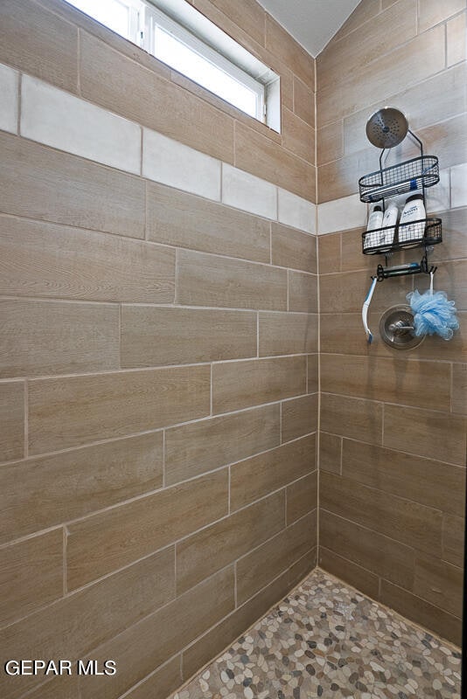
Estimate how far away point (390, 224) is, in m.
1.329
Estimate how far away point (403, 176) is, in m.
1.321
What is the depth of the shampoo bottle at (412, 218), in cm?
125.7
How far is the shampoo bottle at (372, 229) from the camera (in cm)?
137.9
